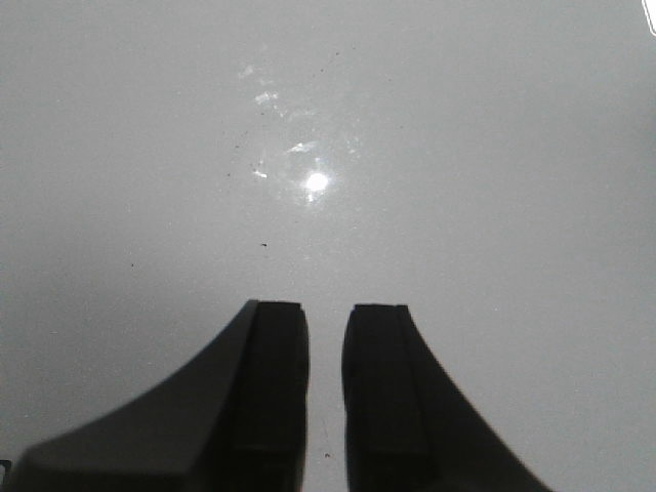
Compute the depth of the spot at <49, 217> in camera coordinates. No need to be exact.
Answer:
300 mm
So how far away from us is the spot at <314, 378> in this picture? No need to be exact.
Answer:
256 mm
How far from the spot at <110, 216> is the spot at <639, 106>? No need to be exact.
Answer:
337 mm
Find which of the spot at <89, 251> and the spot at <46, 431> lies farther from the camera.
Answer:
the spot at <89, 251>
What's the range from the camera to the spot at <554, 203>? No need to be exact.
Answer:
296 mm
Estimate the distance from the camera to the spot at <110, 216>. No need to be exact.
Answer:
299 mm
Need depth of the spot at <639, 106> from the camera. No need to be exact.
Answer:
326 mm
